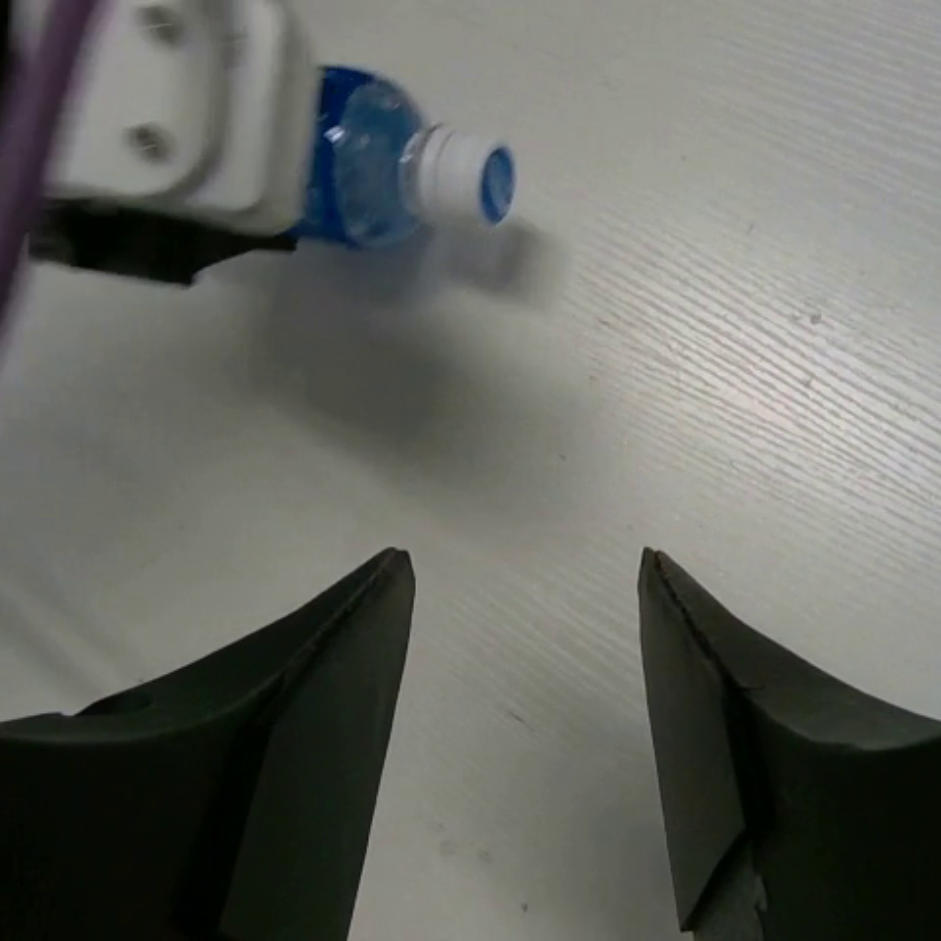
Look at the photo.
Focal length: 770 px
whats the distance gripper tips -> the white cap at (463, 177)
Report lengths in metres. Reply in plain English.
The white cap at (463, 177) lies roughly 0.153 m from the fingertips.

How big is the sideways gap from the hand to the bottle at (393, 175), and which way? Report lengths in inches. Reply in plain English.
The left/right gap between the gripper fingers and the bottle at (393, 175) measures 1.9 in to the left.

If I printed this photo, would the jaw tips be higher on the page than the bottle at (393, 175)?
No.

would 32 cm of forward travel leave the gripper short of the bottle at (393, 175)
No.

